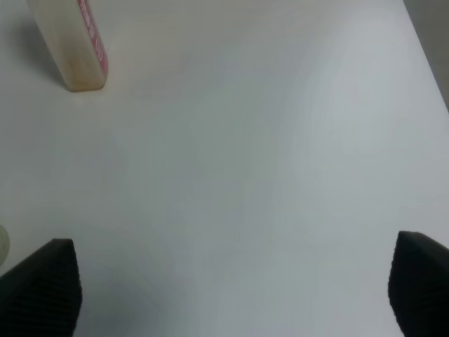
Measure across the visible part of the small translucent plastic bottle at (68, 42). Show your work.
Real size ≈ 5.0 cm
Edge pixels: (49, 49), (98, 32)
Size in the image = √((98 − 49)² + (49 − 32)²) = 52 px
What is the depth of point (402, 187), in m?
0.36
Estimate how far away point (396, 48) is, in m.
0.45
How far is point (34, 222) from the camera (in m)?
0.35
